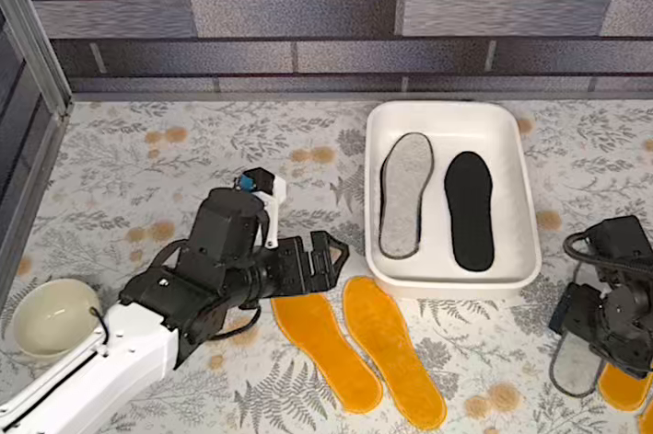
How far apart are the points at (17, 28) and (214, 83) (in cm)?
34.0
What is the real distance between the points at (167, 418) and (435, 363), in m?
0.363
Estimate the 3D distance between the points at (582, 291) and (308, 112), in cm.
58.6
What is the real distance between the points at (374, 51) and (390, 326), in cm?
50.5
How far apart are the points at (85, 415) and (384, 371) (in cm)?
49.2
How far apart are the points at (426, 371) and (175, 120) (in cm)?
62.6
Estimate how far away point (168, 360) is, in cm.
56.8
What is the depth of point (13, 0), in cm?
106.9
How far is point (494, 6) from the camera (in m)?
1.136
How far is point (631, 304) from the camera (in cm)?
66.0
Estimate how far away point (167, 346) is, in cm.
56.0
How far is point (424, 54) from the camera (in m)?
1.208
